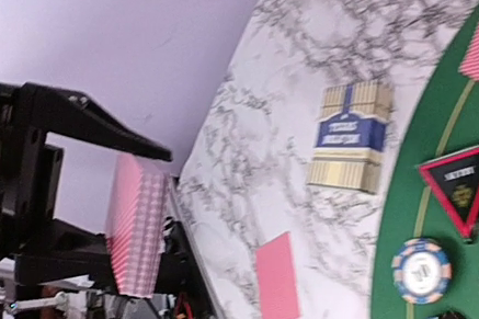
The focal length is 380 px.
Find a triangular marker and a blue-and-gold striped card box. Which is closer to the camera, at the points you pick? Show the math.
Triangular marker: at (458, 177), depth ~ 22.0 cm
Blue-and-gold striped card box: at (353, 121), depth ~ 30.1 cm
Depths: 22.0 < 30.1
Closer to the camera: triangular marker
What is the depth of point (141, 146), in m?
0.189
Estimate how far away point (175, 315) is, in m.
0.499
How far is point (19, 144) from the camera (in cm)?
15.8
